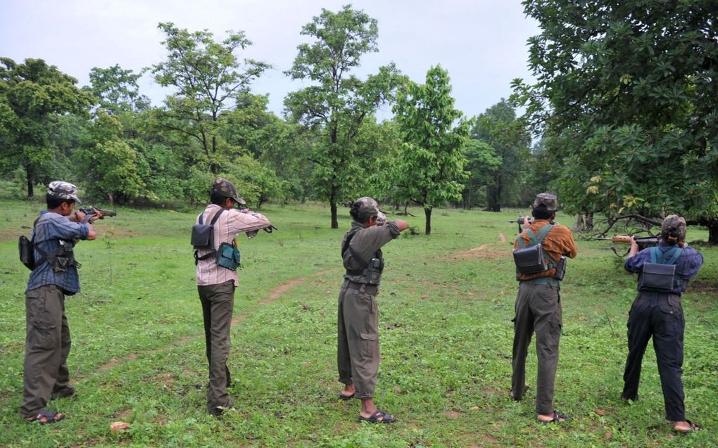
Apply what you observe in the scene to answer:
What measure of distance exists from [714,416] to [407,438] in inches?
133

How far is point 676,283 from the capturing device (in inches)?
197

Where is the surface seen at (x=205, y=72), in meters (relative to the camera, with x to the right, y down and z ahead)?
(-8.71, -8.57, 27.38)

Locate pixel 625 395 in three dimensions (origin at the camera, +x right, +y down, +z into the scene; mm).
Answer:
(3078, 1984, 5586)

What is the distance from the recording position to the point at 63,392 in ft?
17.9

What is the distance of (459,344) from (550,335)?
2649 millimetres

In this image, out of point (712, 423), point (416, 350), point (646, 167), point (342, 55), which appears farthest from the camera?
point (342, 55)

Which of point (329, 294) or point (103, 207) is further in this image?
point (103, 207)

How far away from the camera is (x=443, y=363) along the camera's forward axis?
675 centimetres

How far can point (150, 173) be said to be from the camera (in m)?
42.1

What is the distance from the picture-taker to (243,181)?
92.7 feet

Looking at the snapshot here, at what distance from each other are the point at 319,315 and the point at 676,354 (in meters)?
6.13

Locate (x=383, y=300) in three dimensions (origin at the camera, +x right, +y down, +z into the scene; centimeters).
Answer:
(57, 175, 1101)

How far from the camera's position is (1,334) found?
7867 mm

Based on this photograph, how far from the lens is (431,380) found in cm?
614

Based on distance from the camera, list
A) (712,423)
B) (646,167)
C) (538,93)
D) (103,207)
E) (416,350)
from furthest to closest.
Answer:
(103,207) → (538,93) → (646,167) → (416,350) → (712,423)

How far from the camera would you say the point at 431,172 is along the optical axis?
2852cm

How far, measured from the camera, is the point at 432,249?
72.3 feet

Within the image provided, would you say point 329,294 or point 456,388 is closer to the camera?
point 456,388

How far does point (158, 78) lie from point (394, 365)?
25306 mm

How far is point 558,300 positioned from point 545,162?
10992mm

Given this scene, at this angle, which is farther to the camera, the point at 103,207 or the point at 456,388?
the point at 103,207

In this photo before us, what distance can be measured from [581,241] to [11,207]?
3553 centimetres
